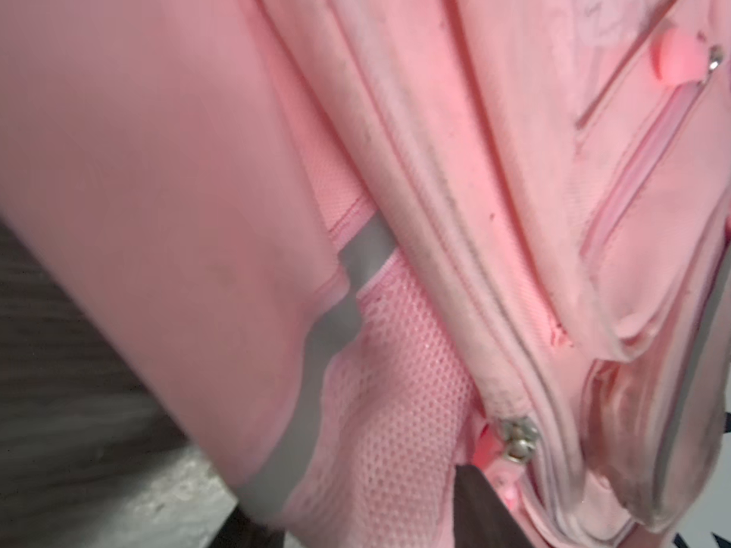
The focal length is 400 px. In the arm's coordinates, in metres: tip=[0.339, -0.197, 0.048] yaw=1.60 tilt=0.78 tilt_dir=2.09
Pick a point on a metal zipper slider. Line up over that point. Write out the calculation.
Metal zipper slider: pixel (516, 438)
Going straight down, the gripper lands at: (359, 496)
Error right in the picture ≈ 0.053 m
Error up in the picture ≈ -0.002 m
Picture right, in the arm's axes = (cos(yaw), sin(yaw)) = (cos(1.60), sin(1.60)) = (-0.029, 1.000)
Picture up, in the arm's axes = (-sin(yaw), cos(yaw)) = (-1.000, -0.029)
Move = error right × picture right + error up × picture up = 0.053 × (-0.029, 1.000) + (-0.002) × (-1.000, -0.029) = (0.000, 0.053) m
Goal = tip + move = (0.339, -0.197) + (0.000, 0.053) = (0.339, -0.144) m
Length of the move = √(0.000² + 0.053²) = 0.053 m
Lined up to begin with (within 0.02 m)? 0.053 ≥ 0.02, so no
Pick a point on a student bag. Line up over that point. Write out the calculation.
Student bag: pixel (584, 170)
Going straight down, the gripper lands at: (359, 496)
Error right in the picture ≈ 0.050 m
Error up in the picture ≈ 0.072 m
Picture right, in the arm's axes = (cos(yaw), sin(yaw)) = (cos(1.60), sin(1.60)) = (-0.029, 1.000)
Picture up, in the arm's axes = (-sin(yaw), cos(yaw)) = (-1.000, -0.029)
Move = error right × picture right + error up × picture up = 0.050 × (-0.029, 1.000) + 0.072 × (-1.000, -0.029) = (-0.073, 0.048) m
Goal = tip + move = (0.339, -0.197) + (-0.073, 0.048) = (0.266, -0.149) m
Length of the move = √((-0.073)² + 0.048²) = 0.087 m
Lined up to begin with (within 0.02 m)? 0.087 ≥ 0.02, so no
